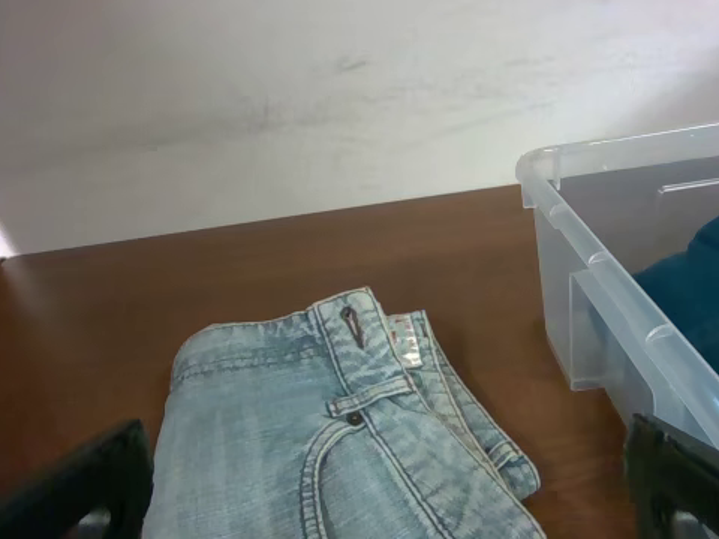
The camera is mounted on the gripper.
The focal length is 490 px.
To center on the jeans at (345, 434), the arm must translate left.
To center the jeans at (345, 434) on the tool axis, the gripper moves 25 millimeters left and 126 millimeters down.
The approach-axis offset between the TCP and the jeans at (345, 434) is 129 millimeters.
